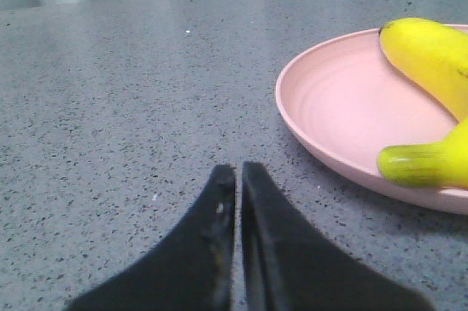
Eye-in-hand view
Q1. Give me the side offset to the banana, measured from the fingertips.
A) right: 0.129 m
B) left: 0.129 m
A1. A

Q2. Where is the pink plate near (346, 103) left-right relative to the gripper fingers, and how far?
A) left: 0.079 m
B) right: 0.079 m
A2. B

Q3. How far must you still advance to be level with the pink plate?
A) 0.170 m
B) 0.294 m
A3. A

Q4. What forward advance puts the fingertips level with the banana?
A) 0.072 m
B) 0.132 m
C) 0.039 m
A4. B

